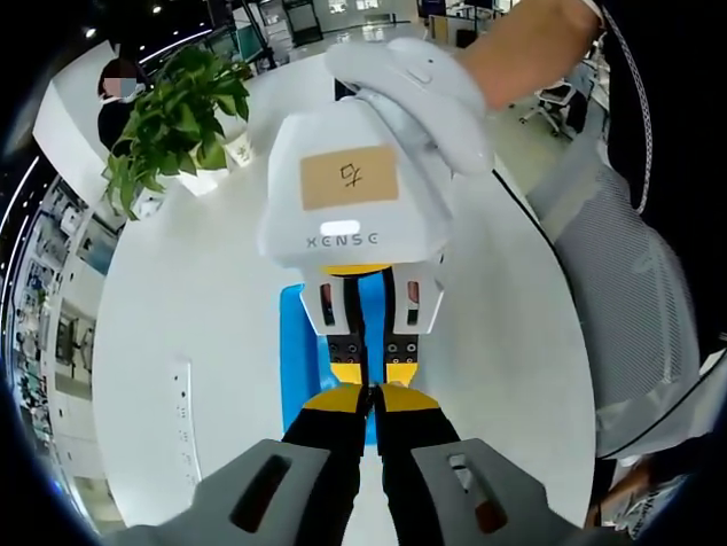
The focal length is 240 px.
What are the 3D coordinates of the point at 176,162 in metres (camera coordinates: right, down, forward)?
(-0.333, -0.196, 0.299)

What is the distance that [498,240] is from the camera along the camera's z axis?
11.63 inches

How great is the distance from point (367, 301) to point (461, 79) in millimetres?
255

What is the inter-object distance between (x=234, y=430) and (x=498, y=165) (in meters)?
0.592

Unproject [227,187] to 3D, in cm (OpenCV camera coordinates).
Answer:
(-30.7, -19.3, 46.1)

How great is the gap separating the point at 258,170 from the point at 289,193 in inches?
19.46

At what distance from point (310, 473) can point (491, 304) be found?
0.902ft

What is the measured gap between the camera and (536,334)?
233 millimetres

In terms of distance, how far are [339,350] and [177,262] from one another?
451mm

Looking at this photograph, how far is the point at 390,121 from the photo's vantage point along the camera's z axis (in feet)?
0.197

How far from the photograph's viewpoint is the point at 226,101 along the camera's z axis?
0.310 meters

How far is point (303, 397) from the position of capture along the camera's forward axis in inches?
9.37

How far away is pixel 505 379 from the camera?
22.0cm

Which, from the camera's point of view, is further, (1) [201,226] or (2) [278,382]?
(1) [201,226]

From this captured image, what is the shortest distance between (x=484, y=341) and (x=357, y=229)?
0.811ft

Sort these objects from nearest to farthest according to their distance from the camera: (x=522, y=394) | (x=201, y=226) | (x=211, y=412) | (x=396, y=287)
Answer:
(x=396, y=287), (x=522, y=394), (x=211, y=412), (x=201, y=226)

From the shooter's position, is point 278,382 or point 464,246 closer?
point 278,382

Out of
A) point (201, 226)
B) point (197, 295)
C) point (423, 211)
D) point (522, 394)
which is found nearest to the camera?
point (423, 211)

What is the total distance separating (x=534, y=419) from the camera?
18.9 centimetres

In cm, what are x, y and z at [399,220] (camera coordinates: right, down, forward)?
(0.9, -1.3, 6.0)

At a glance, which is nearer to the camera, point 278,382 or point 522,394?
point 522,394

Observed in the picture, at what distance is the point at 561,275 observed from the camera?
254 mm

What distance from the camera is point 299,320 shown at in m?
0.280
